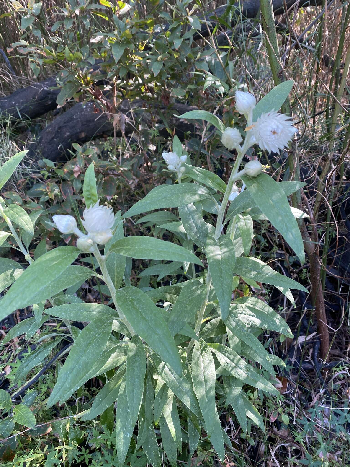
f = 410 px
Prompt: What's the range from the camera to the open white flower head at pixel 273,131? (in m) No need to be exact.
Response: The camera is 0.37 m from the open white flower head at pixel 273,131.

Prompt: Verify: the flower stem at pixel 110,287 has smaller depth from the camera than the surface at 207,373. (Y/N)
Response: Y.

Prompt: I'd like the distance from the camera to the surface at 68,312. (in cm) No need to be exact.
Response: Roughly 45 cm from the viewpoint.

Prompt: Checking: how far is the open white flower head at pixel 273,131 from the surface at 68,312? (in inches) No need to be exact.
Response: Approximately 11 in.

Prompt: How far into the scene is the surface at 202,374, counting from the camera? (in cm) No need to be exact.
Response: 50 cm.

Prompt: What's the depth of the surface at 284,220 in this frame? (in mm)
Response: 350 mm from the camera.

